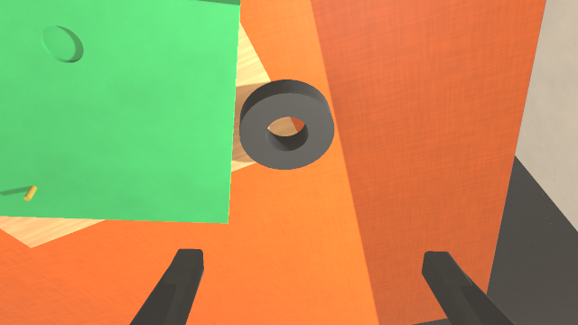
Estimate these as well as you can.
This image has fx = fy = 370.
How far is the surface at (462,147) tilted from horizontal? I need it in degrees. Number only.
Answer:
0
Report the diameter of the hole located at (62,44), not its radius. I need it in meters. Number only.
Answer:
0.02
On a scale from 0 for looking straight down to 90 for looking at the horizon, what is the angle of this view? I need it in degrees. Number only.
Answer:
42
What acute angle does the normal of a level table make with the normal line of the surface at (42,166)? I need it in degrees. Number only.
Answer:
0
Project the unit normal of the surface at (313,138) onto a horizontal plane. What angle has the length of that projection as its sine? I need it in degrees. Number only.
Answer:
1
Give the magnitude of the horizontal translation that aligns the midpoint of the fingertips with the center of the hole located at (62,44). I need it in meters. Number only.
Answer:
0.13
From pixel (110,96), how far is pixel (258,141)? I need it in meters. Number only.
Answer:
0.10
